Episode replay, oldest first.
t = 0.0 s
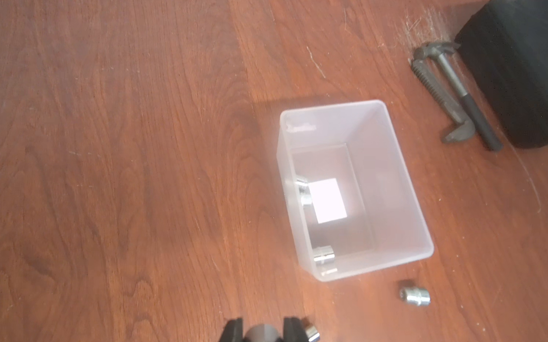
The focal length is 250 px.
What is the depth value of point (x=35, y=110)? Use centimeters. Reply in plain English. Point (x=35, y=110) is at a depth of 28 cm.
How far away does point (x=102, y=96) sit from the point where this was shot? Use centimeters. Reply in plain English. The camera is separated from point (x=102, y=96) by 29 cm.
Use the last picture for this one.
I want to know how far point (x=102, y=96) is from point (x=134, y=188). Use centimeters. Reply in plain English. The segment joining point (x=102, y=96) and point (x=134, y=188) has a length of 12 cm.
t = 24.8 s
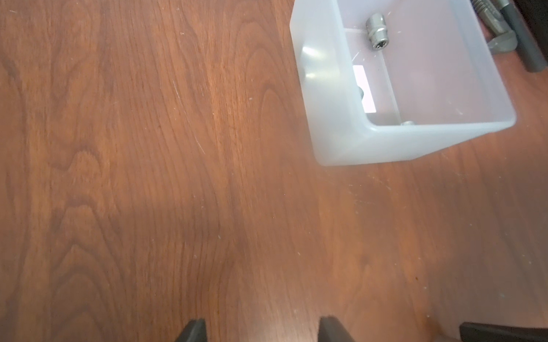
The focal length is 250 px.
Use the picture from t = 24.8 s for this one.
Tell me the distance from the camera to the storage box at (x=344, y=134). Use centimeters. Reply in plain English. Measured from the camera, the storage box at (x=344, y=134) is 15 cm away.
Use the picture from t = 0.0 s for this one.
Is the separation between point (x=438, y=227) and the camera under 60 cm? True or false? True.
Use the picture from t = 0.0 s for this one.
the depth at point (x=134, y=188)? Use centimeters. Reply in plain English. The camera depth at point (x=134, y=188) is 26 cm.
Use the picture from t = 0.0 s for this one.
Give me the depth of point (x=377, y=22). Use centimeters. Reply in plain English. From where the picture was taken, point (x=377, y=22) is about 40 cm away.
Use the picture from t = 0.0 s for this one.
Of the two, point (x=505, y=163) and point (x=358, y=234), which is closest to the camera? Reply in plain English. Of point (x=505, y=163) and point (x=358, y=234), nearest the camera position is point (x=358, y=234).
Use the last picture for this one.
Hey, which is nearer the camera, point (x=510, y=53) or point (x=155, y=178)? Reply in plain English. Point (x=510, y=53) and point (x=155, y=178) differ in depth, and the closer of them is point (x=155, y=178).
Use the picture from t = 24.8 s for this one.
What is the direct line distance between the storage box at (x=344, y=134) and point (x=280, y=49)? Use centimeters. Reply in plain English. The direct distance between the storage box at (x=344, y=134) and point (x=280, y=49) works out to 11 cm.
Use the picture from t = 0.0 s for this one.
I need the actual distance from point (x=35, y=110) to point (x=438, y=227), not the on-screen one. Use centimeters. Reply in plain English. Taking depth into account, point (x=35, y=110) and point (x=438, y=227) are 49 cm apart.
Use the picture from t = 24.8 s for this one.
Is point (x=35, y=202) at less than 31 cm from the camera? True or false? True.
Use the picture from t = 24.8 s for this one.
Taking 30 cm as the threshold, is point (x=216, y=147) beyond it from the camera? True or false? False.
